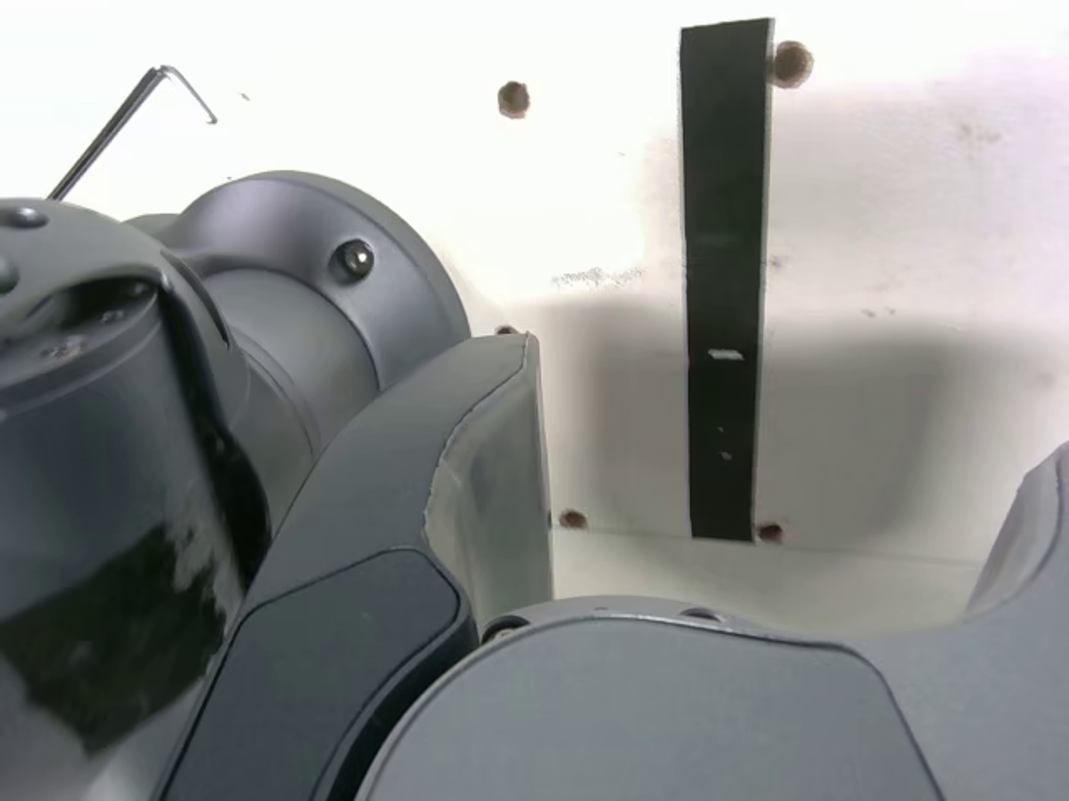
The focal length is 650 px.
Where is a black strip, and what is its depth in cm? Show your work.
Position in the image: (725, 282)
Endpoints: (685, 279), (764, 279)
Apparent span = 764 - 685 = 79 px
Actual span ~ 2.0 cm
Distance from the camera = focal length * actual span / apparent span = 650 * 2.0 / 79 = 16.5 cm
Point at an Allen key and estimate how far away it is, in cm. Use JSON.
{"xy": [121, 115], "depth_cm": 19.1}
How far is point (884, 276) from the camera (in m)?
0.160
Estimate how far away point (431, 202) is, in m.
0.181
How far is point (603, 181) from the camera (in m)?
0.166
